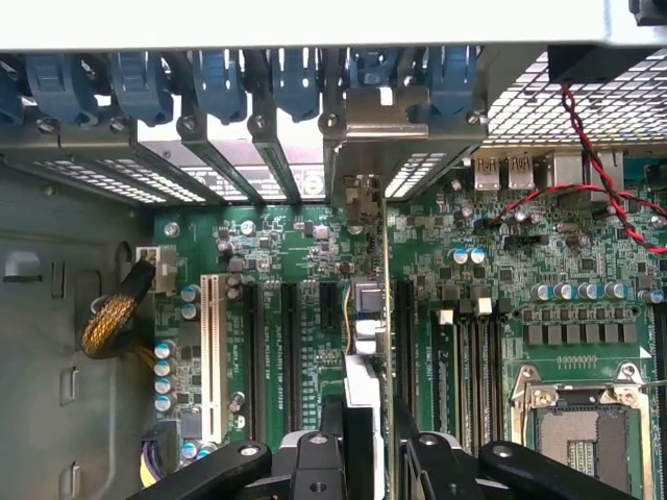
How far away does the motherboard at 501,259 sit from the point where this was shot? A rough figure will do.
23 cm
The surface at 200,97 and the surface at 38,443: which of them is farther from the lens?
the surface at 38,443
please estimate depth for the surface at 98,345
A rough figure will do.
16 cm
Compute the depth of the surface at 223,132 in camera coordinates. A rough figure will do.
12 cm
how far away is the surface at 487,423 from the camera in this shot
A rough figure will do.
22 cm
